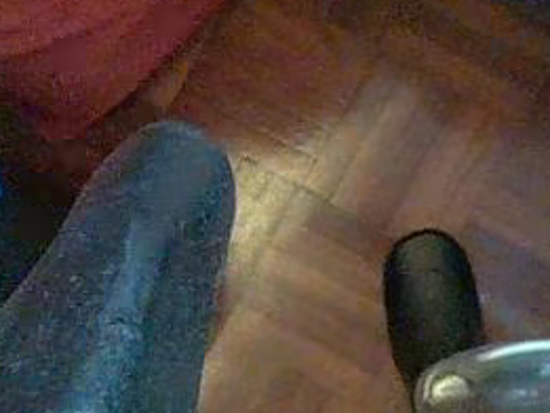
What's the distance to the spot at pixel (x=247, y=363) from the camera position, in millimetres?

In camera coordinates, the spot at pixel (x=247, y=363) has a depth of 684 mm.

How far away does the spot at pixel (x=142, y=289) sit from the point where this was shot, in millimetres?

The z-distance from the camera to the spot at pixel (x=142, y=289) is 70 mm.

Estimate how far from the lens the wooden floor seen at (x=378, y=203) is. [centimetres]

In this image, the depth of the wooden floor seen at (x=378, y=203) is roughly 66.8 cm.

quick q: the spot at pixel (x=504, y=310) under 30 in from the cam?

yes

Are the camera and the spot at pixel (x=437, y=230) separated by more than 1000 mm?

no

